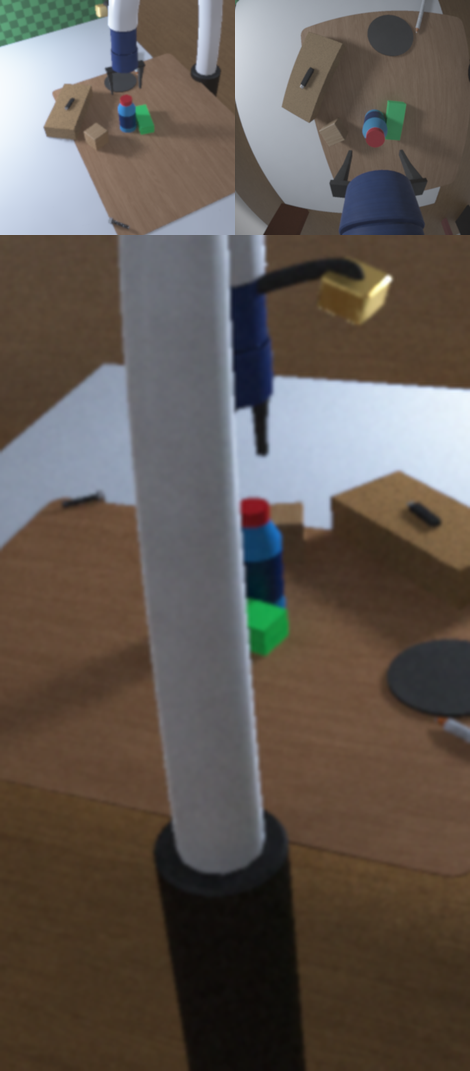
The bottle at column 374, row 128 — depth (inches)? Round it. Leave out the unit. 8
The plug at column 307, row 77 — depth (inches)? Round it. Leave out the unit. 9
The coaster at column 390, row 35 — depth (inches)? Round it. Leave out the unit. 9
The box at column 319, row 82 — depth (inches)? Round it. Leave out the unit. 9
